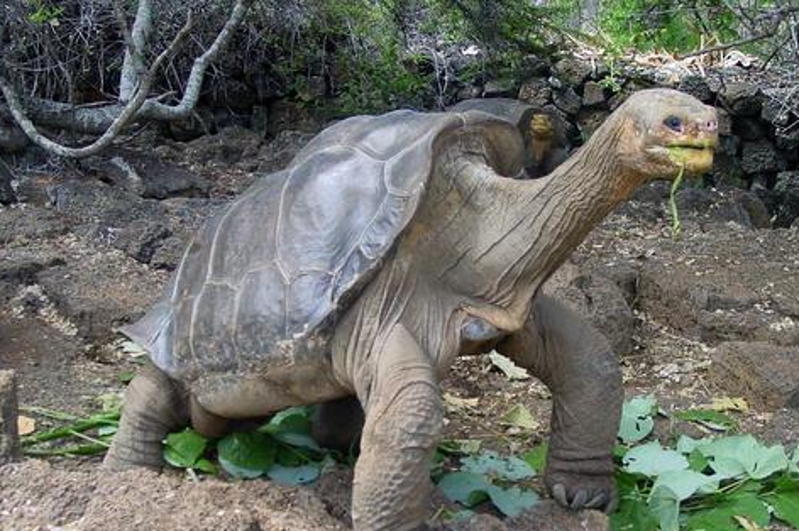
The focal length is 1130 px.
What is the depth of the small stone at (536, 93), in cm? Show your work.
Edges: (518, 92), (552, 92)
Actual span ≈ 22.7 cm
Span in the image = 552 - 518 = 34 px
Depth = focal length * actual span / span in the image = 1130 * 22.7 / 34 = 754.4 cm
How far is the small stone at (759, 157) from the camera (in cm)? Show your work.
Edges: (739, 160), (783, 160)
Actual span ≈ 28.9 cm
Span in the image = 783 - 739 = 44 px
Depth = focal length * actual span / span in the image = 1130 * 28.9 / 44 = 742.2 cm
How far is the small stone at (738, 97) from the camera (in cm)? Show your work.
Edges: (719, 98), (762, 98)
Actual span ≈ 28.0 cm
Span in the image = 762 - 719 = 43 px
Depth = focal length * actual span / span in the image = 1130 * 28.0 / 43 = 735.8 cm
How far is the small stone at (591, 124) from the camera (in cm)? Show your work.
Edges: (609, 110), (582, 139)
Actual span ≈ 26.2 cm
Span in the image = sqrt((609 - 582)^2 + (139 - 110)^2) = 40 px
Depth = focal length * actual span / span in the image = 1130 * 26.2 / 40 = 740.1 cm
